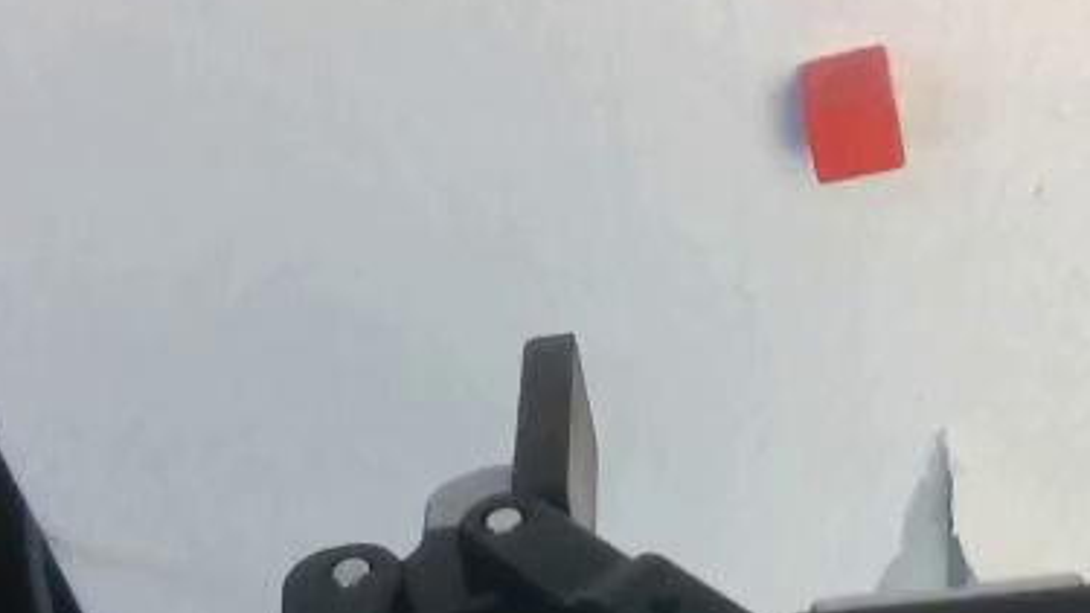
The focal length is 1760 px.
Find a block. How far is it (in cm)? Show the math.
Location: (850, 106)
Opposite edges: (839, 52), (862, 175)
Size in pixels = sqrt((862 - 839)^2 + (175 - 52)^2) = 125 px
True size ≈ 4.0 cm
Distance from the camera = focal length * true size / size in pixels = 1760 * 4.0 / 125 = 56.3 cm
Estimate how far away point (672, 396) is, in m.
0.67
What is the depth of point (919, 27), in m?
0.56
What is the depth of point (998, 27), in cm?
56.3
